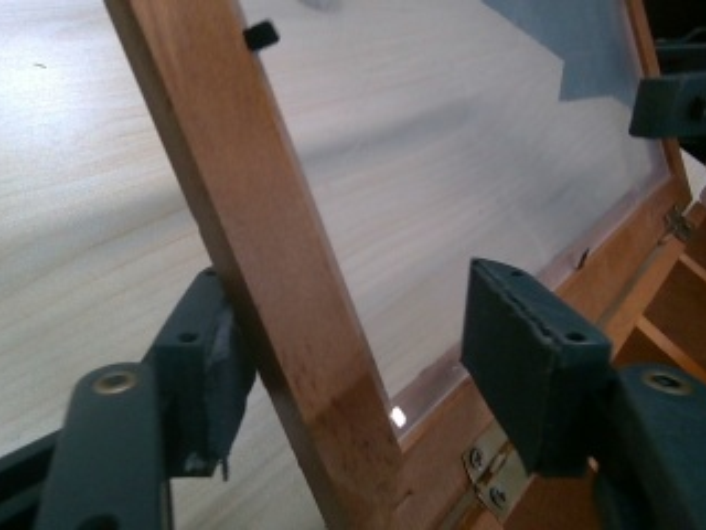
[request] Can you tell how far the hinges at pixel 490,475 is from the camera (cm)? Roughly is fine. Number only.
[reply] 10
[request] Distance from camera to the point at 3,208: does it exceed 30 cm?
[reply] no
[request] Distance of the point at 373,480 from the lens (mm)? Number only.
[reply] 84
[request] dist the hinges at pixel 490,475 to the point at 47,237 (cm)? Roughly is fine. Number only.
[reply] 15
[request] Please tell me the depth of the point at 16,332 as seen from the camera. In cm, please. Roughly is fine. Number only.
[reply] 13
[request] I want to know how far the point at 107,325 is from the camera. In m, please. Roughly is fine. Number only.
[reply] 0.14
